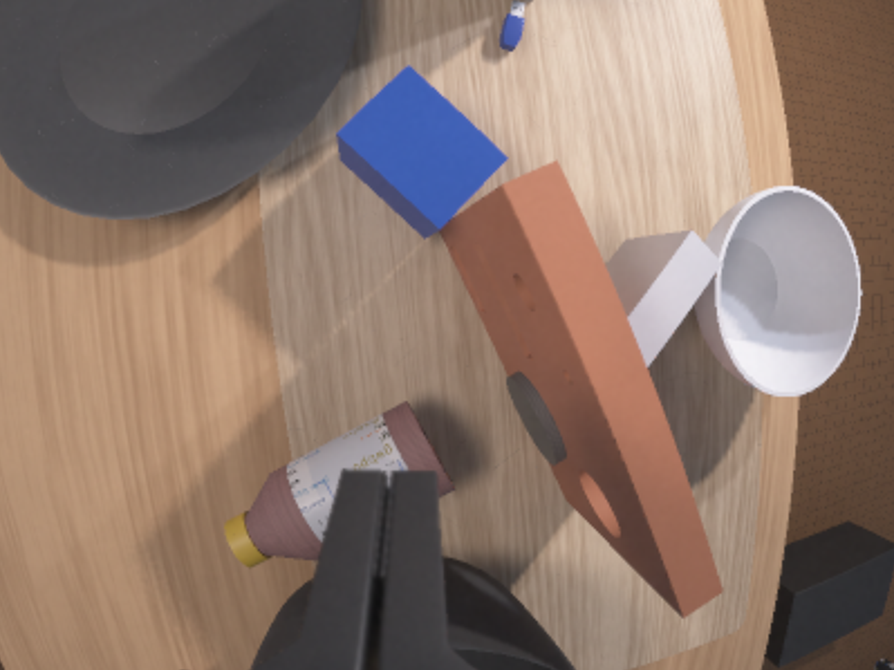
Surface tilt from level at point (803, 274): 55°
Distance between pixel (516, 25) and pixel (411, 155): 0.127 m
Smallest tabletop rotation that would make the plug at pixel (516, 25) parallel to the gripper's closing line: 78°
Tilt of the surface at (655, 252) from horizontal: 90°
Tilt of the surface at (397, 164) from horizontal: 0°
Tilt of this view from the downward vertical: 10°
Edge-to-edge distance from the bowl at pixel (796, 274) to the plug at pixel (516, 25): 0.159 m
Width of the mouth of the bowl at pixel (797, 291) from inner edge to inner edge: 0.121 m
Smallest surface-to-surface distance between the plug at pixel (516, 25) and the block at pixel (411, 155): 0.069 m
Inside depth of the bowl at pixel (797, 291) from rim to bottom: 0.057 m
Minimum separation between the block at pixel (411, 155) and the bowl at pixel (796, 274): 0.127 m
